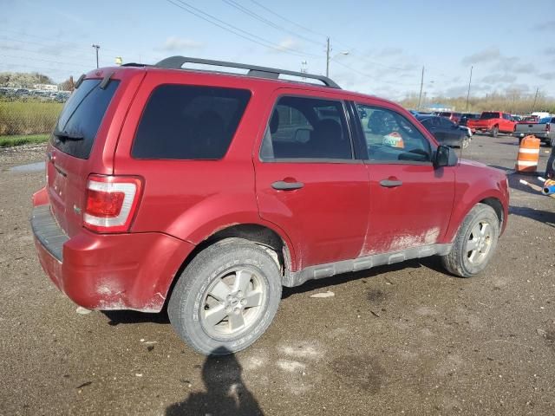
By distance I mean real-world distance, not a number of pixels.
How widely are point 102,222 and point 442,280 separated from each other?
357 centimetres

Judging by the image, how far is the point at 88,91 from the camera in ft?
10.5

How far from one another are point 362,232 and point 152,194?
5.96 ft

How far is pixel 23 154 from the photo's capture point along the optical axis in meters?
13.3

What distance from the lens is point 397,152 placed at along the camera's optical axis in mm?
3986

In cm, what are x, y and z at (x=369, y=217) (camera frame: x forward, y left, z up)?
(369, -76, -8)

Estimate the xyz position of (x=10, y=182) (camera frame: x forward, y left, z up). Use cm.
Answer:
(883, 527, 51)

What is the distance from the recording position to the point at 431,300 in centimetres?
424

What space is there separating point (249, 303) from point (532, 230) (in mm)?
5423

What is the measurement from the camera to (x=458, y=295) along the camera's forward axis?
4352 mm

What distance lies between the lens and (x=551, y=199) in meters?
9.16

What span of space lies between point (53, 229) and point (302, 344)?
2022mm

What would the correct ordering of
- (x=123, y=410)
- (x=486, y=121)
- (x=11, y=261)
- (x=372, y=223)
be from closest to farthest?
1. (x=123, y=410)
2. (x=372, y=223)
3. (x=11, y=261)
4. (x=486, y=121)

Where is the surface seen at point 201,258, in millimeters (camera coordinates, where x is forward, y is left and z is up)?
(2930, 498, -333)

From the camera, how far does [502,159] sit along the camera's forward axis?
17281 mm

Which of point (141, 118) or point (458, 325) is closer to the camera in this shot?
point (141, 118)

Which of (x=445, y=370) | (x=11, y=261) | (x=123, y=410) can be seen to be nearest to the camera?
(x=123, y=410)

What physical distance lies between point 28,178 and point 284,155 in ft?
26.2

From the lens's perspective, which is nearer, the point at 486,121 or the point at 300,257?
the point at 300,257

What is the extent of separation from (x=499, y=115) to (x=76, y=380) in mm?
36019

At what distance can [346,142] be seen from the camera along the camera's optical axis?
3590 mm

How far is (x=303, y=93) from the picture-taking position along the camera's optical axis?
11.2 ft

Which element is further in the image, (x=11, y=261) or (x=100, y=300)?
(x=11, y=261)
